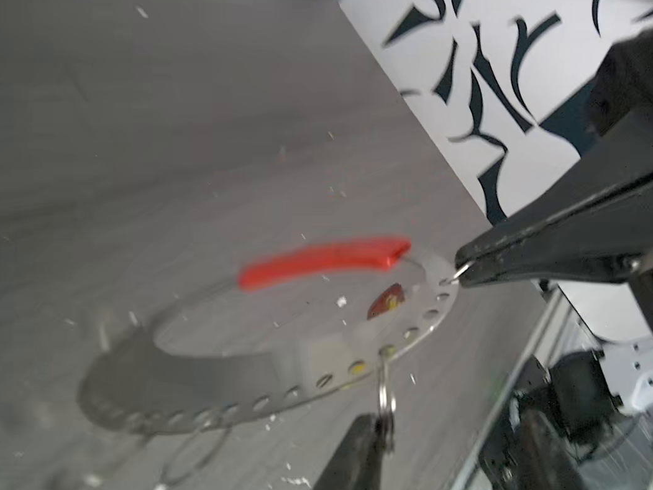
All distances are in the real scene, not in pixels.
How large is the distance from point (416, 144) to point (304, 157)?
0.251 m

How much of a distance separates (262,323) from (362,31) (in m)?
0.669

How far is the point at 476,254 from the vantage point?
0.427 feet

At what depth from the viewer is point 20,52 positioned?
0.446m

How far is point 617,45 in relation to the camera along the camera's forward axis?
0.120 m

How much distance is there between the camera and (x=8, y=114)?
414 mm

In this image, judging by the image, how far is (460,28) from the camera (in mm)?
716

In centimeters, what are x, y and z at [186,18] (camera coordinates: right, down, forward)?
(-16.9, -27.0, 57.6)

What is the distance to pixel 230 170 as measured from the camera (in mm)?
496

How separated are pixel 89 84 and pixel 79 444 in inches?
11.75

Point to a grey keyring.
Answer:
(171, 387)

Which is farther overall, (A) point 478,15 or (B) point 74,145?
(A) point 478,15

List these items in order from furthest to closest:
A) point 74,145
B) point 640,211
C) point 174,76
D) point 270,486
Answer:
point 174,76 → point 74,145 → point 270,486 → point 640,211

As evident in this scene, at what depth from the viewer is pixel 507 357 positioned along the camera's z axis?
57.0 cm

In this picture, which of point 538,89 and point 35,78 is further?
point 538,89

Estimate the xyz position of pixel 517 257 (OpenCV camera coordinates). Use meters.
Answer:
(0.061, 0.004, 0.124)

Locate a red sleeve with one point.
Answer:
[326,258]

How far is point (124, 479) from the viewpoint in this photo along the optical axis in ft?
1.098

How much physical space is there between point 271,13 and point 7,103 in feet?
1.278
